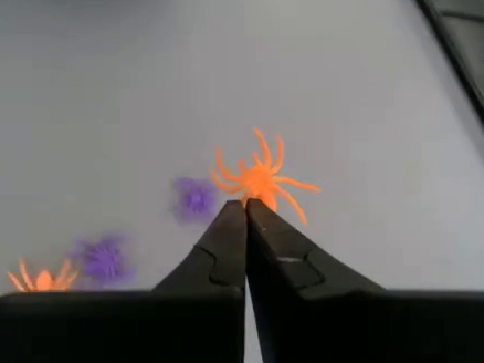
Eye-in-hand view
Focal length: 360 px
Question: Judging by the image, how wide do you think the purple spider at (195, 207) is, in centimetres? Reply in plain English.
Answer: The width across the purple spider at (195, 207) works out to 2.4 cm.

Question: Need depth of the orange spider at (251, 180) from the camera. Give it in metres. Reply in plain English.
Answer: The orange spider at (251, 180) lies at roughly 0.232 m from the camera.

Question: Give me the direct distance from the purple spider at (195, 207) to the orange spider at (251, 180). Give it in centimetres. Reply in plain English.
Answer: Between the purple spider at (195, 207) and the orange spider at (251, 180), the distance is 4.5 cm.

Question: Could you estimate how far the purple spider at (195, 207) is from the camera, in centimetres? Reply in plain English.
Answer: The distance between the lens and the purple spider at (195, 207) is 20.9 cm.

